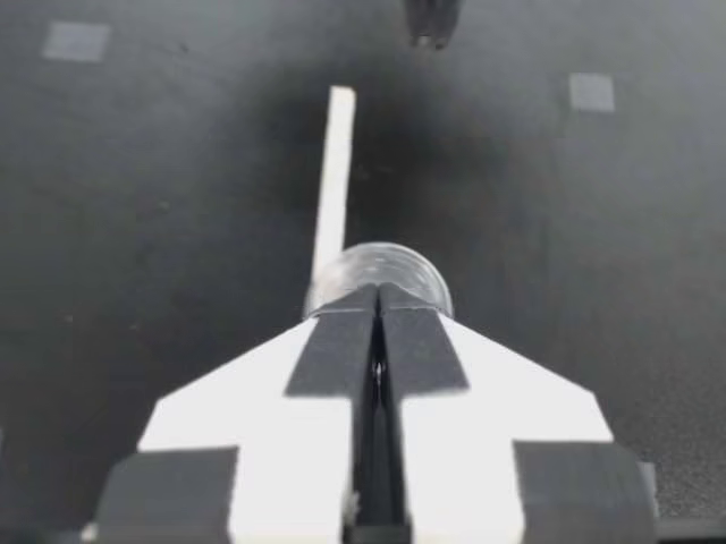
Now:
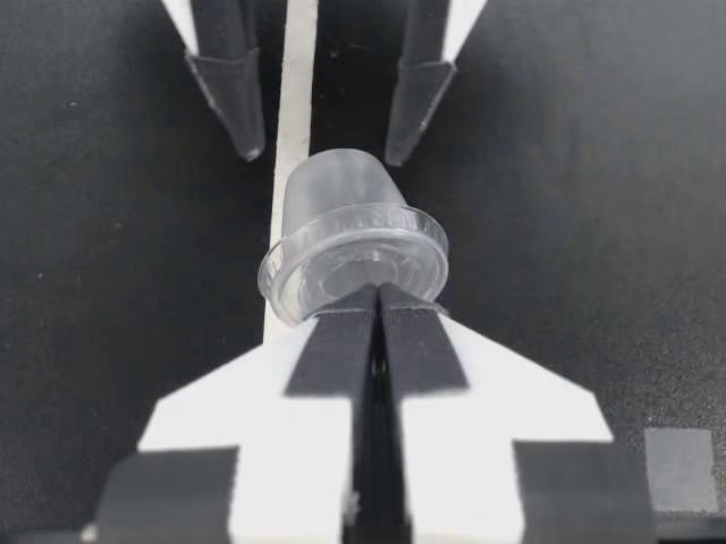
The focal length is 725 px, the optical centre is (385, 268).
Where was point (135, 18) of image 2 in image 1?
[213, 141]
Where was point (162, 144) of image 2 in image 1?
[231, 235]
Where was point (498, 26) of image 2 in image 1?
[488, 152]
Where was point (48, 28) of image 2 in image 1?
[147, 147]
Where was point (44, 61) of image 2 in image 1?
[144, 171]
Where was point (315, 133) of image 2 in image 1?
[348, 233]
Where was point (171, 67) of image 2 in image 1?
[239, 178]
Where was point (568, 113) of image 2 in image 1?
[541, 218]
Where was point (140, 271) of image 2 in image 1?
[211, 330]
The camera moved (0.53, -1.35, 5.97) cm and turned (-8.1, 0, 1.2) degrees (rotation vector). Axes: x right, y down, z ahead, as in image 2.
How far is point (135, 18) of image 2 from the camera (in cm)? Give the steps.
Match in image 1: (213, 141)
Lens distortion: small
Corrected for the turn = (213, 141) rotated by (8.1, 0, -1.2) degrees = (203, 36)
Shift in x = 203 - 135 = 68 px
Pixels from centre = 203 - 385 = -182 px
Depth = (focal length * move right - pixels from centre * move ahead) / shift = (725 * 0.53 - (-182) * 5.97) / 68 = (384.25 - (-1086.54)) / 68 = 1470.79 / 68 = 21.6 cm
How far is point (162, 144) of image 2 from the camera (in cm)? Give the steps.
Match in image 1: (231, 235)
Lens distortion: small
Corrected for the turn = (231, 235) rotated by (8.1, 0, -1.2) degrees = (227, 134)
Shift in x = 227 - 162 = 65 px
Pixels from centre = 227 - 385 = -158 px
Depth = (focal length * move right - pixels from centre * move ahead) / shift = (725 * 0.53 - (-158) * 5.97) / 65 = (384.25 - (-943.26)) / 65 = 1327.51 / 65 = 20.4 cm
